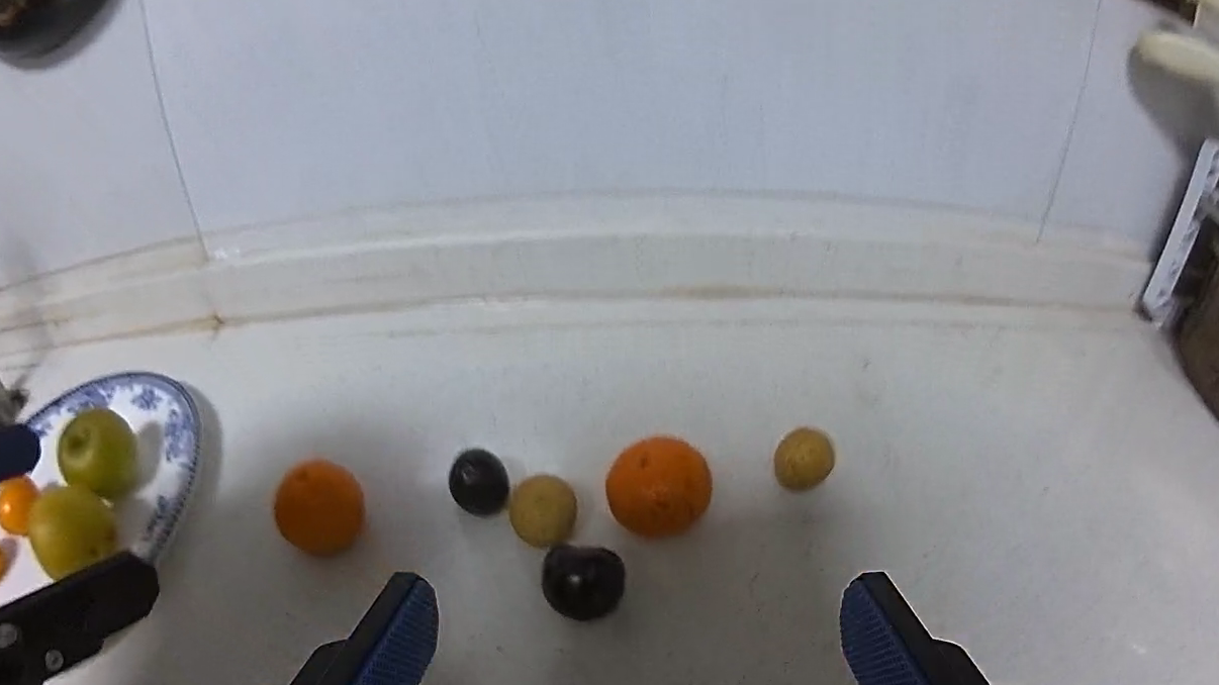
how far away is the dark plum from the camera in this shot
Answer: 21.1 centimetres
Let's figure out how wide the dark plum is.
Answer: 3.0 centimetres
